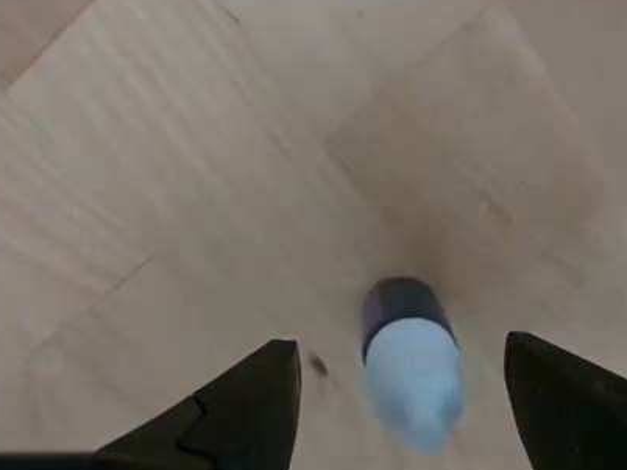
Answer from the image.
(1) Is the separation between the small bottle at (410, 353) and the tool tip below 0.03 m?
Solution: yep
